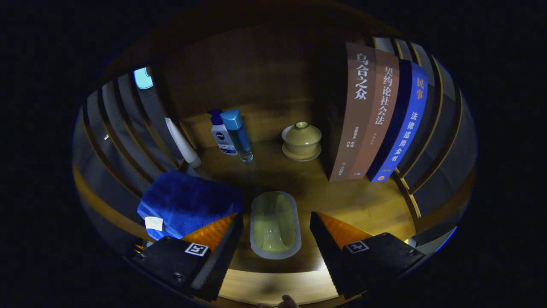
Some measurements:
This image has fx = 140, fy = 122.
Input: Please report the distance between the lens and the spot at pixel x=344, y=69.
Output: 0.112 m.
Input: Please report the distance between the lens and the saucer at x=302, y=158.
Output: 0.287 m.
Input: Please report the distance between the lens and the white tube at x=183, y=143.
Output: 0.272 m.
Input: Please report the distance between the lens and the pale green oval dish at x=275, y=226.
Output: 0.163 m.
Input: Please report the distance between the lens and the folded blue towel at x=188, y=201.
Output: 0.179 m.
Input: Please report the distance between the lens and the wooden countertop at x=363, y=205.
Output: 0.200 m.
